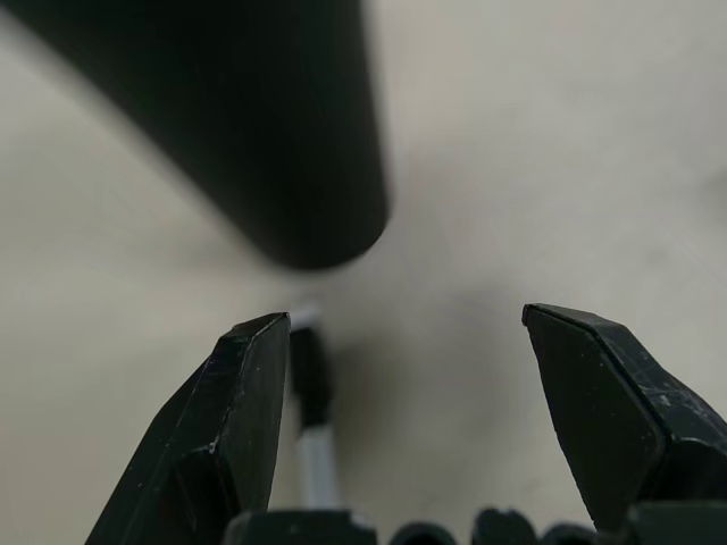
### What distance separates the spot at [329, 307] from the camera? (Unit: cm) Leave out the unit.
14.9

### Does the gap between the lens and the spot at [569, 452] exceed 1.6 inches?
Yep

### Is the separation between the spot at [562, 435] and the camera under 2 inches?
Nope

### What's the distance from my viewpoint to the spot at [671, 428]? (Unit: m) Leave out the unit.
0.060

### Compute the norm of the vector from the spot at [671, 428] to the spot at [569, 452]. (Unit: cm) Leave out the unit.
2.6

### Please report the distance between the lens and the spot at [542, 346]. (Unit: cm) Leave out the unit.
9.7

